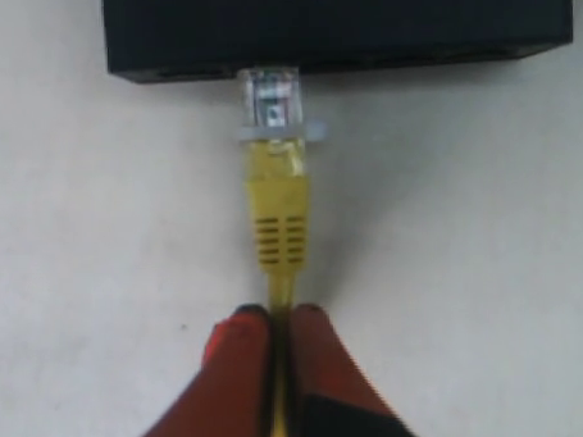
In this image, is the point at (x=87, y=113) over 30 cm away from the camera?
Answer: No
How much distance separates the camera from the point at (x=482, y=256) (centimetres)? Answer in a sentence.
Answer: It's roughly 13.3 cm from the lens.
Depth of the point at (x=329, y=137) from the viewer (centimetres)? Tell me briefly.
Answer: Approximately 12.9 cm.
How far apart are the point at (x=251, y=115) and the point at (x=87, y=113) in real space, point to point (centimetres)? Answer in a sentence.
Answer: The distance is about 3.6 cm.
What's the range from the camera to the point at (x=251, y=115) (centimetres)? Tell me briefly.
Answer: 11.6 cm.
